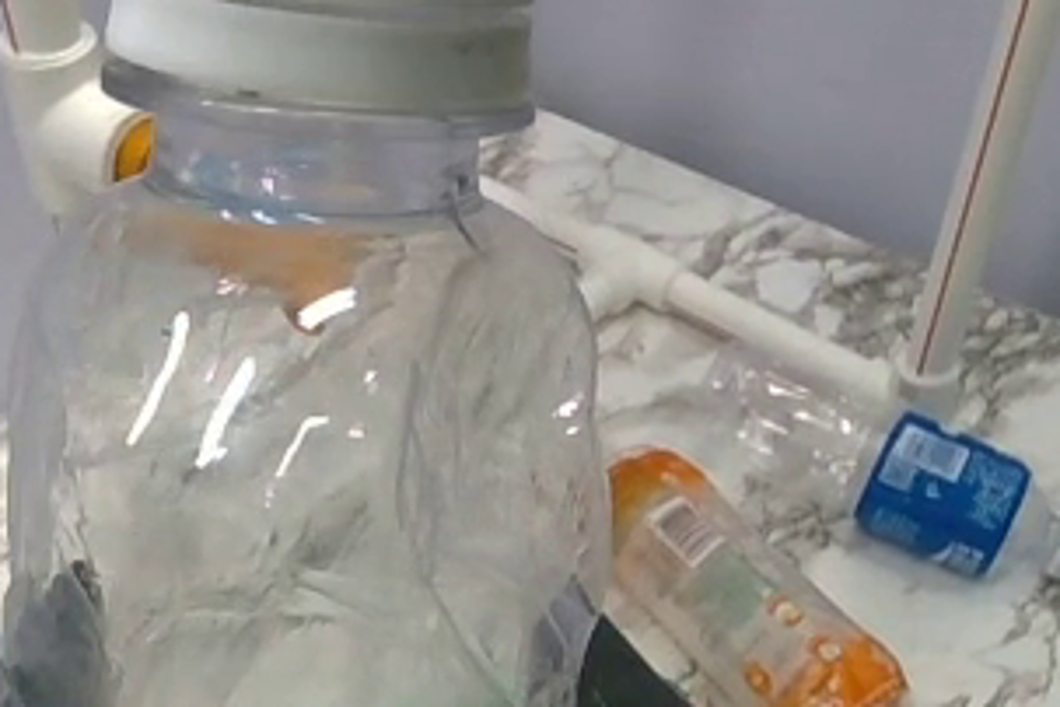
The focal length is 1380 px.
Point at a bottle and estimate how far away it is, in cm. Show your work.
Location: (813, 684)
Endpoints: (725, 695), (824, 596)
Apparent size = √((824 - 725)² + (695 - 596)²) = 140 px
Real size ≈ 6.3 cm
Distance from the camera = focal length · real size / apparent size = 1380 · 6.3 / 140 = 62.1 cm
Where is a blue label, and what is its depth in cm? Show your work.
Location: (946, 491)
Endpoints: (875, 464), (1008, 525)
Apparent size = √((1008 - 875)² + (525 - 464)²) = 146 px
Real size ≈ 6.8 cm
Distance from the camera = focal length · real size / apparent size = 1380 · 6.8 / 146 = 64.3 cm
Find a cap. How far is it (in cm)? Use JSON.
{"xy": [393, 15], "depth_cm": 8.9}
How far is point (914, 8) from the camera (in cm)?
84.3
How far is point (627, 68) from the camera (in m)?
1.017
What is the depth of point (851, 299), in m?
0.857
